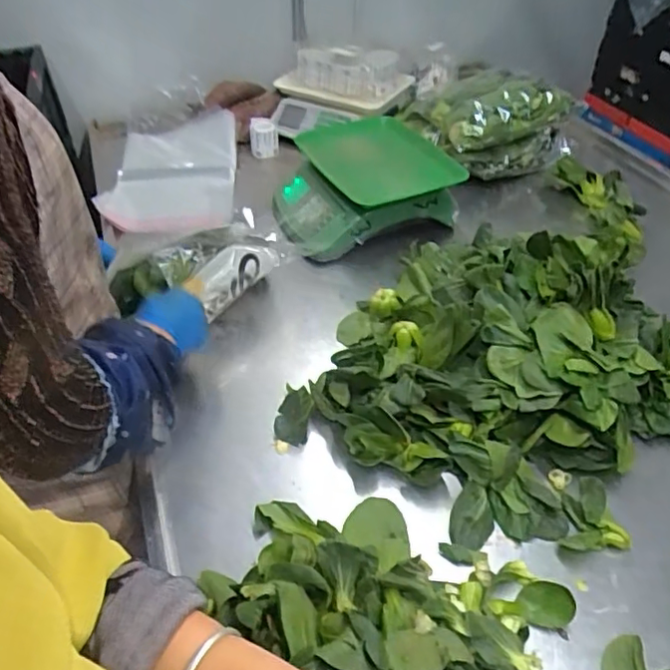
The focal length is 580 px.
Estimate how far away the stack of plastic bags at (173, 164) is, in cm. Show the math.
Endpoints: (93, 199), (234, 199)
Physical size ≈ 28.9 cm
Size in the image = 234 − 93 = 141 px
Distance = focal length × physical size ÷ size in the image = 580 × 28.9 ÷ 141 = 118.9 cm
